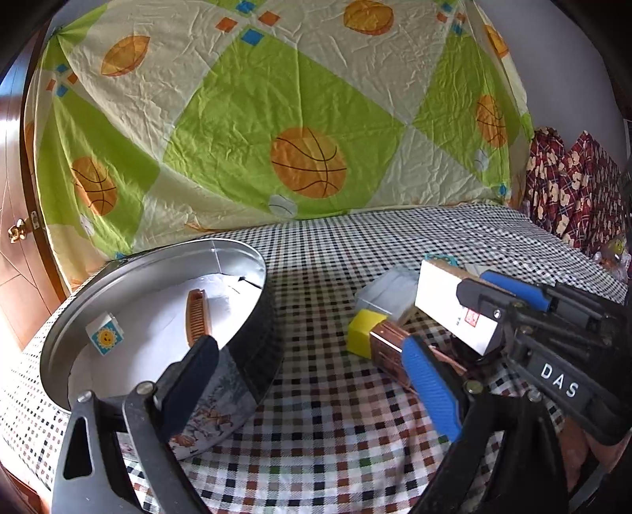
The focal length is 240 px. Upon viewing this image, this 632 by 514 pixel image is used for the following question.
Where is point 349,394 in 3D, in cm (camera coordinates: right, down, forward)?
(3.0, 9.1, 15.9)

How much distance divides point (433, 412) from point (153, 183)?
1.920 ft

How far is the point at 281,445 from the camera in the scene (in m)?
0.126

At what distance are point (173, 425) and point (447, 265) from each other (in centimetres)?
19.2

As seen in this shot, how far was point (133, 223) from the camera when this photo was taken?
44.7 cm

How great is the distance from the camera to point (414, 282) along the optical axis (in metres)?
0.242

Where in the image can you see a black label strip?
(559, 381)

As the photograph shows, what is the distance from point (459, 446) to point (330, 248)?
1.191ft

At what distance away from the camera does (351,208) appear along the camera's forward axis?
0.533 meters

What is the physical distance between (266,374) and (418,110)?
1.939 feet

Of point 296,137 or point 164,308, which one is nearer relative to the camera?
point 164,308

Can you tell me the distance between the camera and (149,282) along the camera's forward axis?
29.8 cm

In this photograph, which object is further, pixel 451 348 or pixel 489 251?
pixel 489 251

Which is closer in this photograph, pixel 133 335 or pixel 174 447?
pixel 174 447

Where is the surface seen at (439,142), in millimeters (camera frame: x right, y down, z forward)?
(319, -311, 468)

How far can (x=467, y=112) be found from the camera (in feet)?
1.411

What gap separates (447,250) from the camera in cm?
34.1

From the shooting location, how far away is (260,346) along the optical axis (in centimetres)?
15.5
